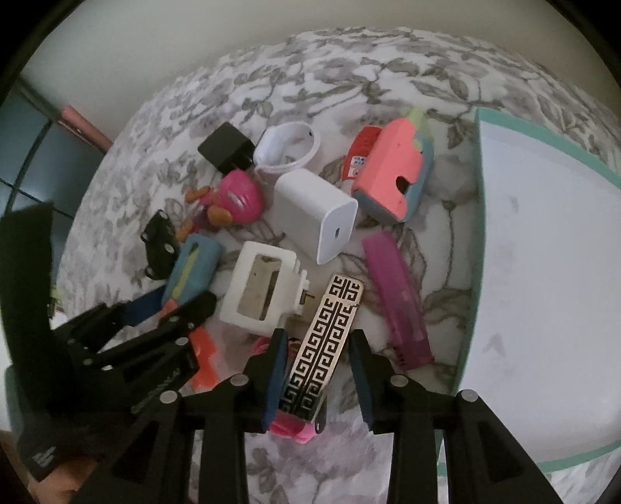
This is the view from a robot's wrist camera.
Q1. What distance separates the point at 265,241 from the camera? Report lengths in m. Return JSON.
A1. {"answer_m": 0.166}

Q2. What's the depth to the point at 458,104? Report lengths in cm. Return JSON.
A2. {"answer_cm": 14.5}

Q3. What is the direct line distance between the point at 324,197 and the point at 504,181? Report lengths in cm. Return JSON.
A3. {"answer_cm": 13.1}

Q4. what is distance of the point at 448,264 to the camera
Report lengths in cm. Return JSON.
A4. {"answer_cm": 12.6}

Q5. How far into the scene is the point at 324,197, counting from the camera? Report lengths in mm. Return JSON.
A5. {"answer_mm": 115}

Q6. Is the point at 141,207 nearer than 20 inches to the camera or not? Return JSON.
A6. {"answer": true}

